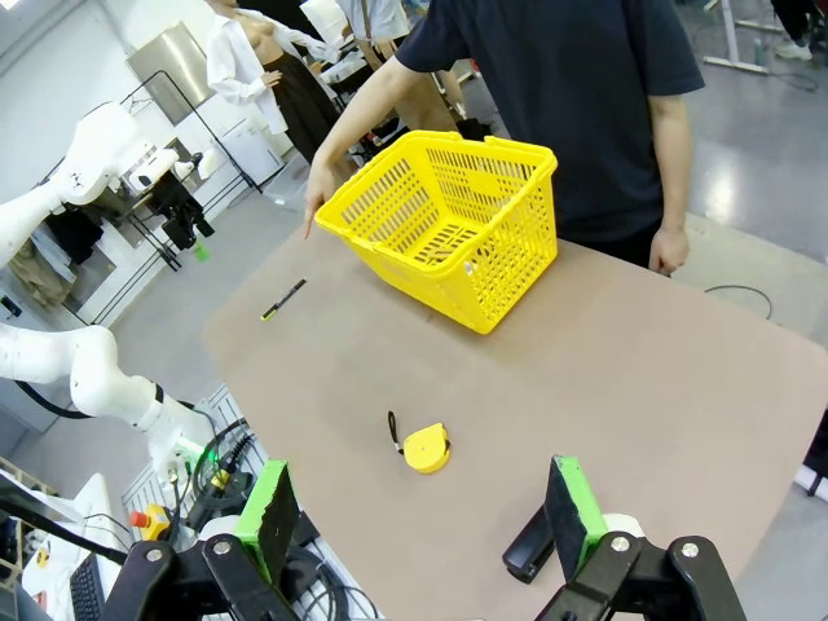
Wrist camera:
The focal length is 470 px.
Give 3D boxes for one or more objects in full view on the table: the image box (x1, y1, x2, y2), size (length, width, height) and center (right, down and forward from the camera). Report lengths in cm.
1. yellow tape measure: [388, 411, 450, 475], [9.5, 6.7, 2.4], [0.6, 18.8, 61.3] cm

